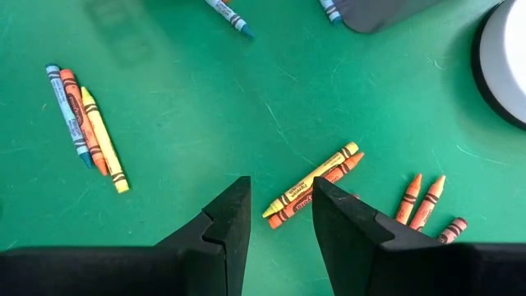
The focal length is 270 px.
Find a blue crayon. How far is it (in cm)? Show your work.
Position in the image: (52, 68)
Edge pixels: (50, 64), (88, 167)
Apparent size = √((88 − 50)² + (167 − 64)²) = 110 px
True size ≈ 9.0 cm
Distance from the camera = focal length × true size ÷ apparent size = 270 × 9.0 ÷ 110 = 22.1 cm
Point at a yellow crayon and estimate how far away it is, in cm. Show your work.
Position in the image: (88, 101)
Edge pixels: (82, 87), (124, 191)
Apparent size = √((124 − 82)² + (191 − 87)²) = 112 px
True size ≈ 9.2 cm
Distance from the camera = focal length × true size ÷ apparent size = 270 × 9.2 ÷ 112 = 22.2 cm
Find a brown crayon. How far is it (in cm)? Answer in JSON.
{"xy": [413, 189], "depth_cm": 20.9}
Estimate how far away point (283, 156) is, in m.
0.217
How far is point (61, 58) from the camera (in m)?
0.225
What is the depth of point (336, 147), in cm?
21.9
